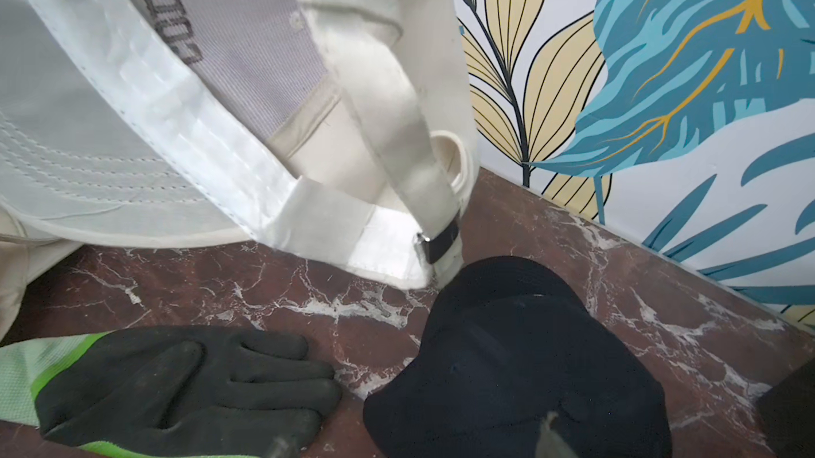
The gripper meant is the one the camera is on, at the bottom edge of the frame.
Looking down from my wrist, is the glove at (159, 386) off to my left?
Answer:
Yes
What is the projected distance from the fingertips to the black cap at (518, 386) along the approach direction in millimetres? No need to be exact. Spell it out.
Answer:
Ninety millimetres
What is the depth value of the glove at (159, 386) in millimetres? No need to be exact. Spell it out.
Answer:
Two hundred seventy-four millimetres
Please say if the black cap at (518, 386) is on the left or right of the tool.
Answer:
Right
